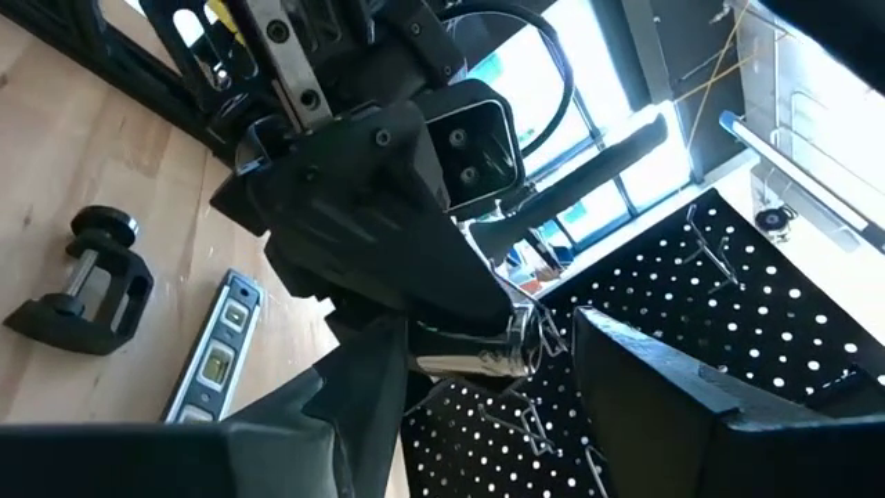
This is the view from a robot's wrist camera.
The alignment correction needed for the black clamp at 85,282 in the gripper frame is 0.266m to the left and 0.074m down.
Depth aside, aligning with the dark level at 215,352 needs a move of 0.205m to the left and 0.152m down.
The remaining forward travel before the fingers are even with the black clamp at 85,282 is 0.184m.
